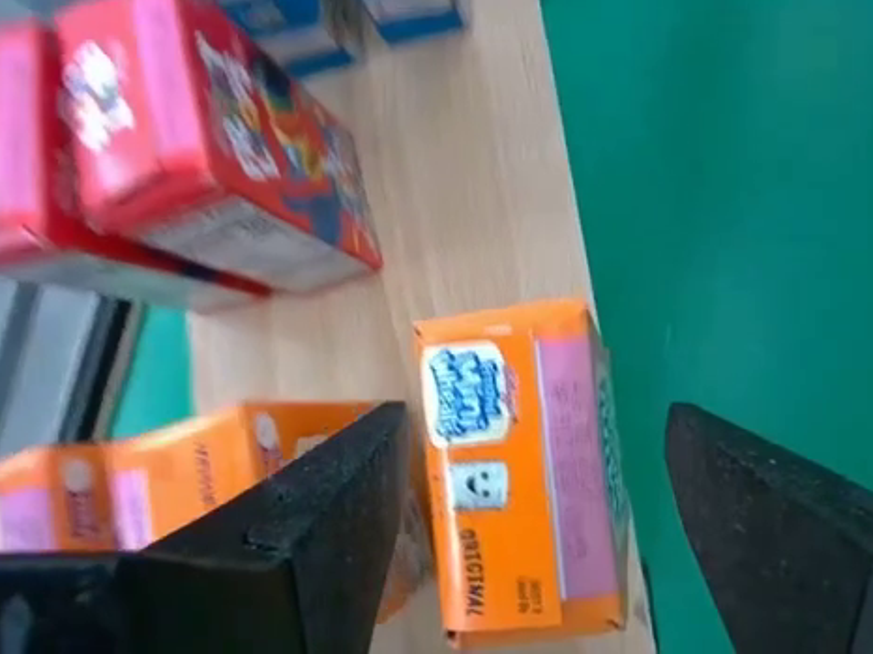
Input: Compared with the red boxes near (x=160, y=148), is the orange box near (x=516, y=456) further right or left in the photo? Format: JSON
Output: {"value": "right"}
Input: Suppose the gripper extends 4 centimetres forward. Do the fingertips end up beyond the point level with the orange box near (x=516, y=456)? Format: JSON
Output: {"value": true}
Input: In the photo, compared with the orange box near (x=516, y=456), is the red boxes near (x=160, y=148) down or up? Format: JSON
Output: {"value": "up"}
